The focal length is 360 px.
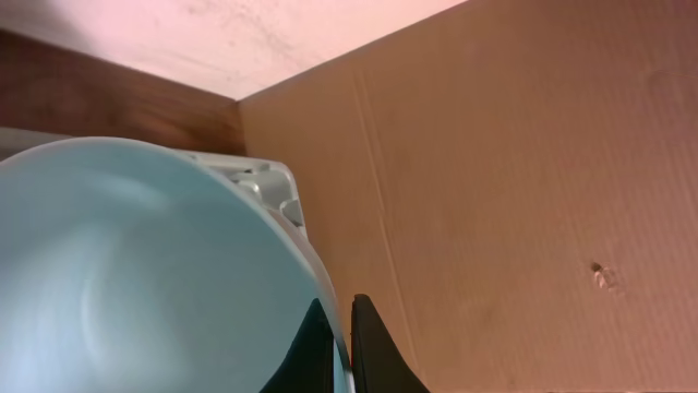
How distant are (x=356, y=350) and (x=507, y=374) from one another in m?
0.36

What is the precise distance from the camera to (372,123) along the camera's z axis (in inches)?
16.18

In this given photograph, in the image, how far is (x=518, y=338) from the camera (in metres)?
0.35

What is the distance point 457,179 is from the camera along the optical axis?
372 millimetres

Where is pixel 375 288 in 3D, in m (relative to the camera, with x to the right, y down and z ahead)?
(0.035, 0.110, 0.414)

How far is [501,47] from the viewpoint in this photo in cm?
35.1

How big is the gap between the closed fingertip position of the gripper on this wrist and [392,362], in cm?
3.1

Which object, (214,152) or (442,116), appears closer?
(442,116)

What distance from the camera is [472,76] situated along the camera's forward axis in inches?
14.32

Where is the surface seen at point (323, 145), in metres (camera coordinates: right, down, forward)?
(-0.028, -0.061, 0.439)

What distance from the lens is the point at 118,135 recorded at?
12.68 inches

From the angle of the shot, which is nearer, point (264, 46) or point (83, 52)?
point (83, 52)

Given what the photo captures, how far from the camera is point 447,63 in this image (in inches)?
14.74

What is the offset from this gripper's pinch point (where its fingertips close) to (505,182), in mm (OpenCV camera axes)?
(160, -47, 258)

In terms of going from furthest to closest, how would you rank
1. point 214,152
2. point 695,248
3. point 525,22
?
point 214,152
point 525,22
point 695,248

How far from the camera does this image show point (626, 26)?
12.08 inches

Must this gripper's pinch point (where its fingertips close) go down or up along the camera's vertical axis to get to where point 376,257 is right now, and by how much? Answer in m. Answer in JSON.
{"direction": "down", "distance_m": 0.037}

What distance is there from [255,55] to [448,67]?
0.21 meters

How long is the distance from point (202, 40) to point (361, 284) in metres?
0.31

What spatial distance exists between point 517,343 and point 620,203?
0.538ft

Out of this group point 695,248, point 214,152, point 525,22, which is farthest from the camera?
point 214,152

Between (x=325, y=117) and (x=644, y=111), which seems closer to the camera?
(x=644, y=111)

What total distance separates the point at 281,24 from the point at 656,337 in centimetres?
44.3

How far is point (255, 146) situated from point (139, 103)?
157 millimetres

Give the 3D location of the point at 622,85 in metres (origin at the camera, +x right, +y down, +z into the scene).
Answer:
(0.244, -0.096, 0.310)

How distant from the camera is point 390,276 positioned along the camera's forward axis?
0.41m

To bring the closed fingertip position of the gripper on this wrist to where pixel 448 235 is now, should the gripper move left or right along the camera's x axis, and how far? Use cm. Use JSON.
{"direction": "right", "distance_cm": 11.0}
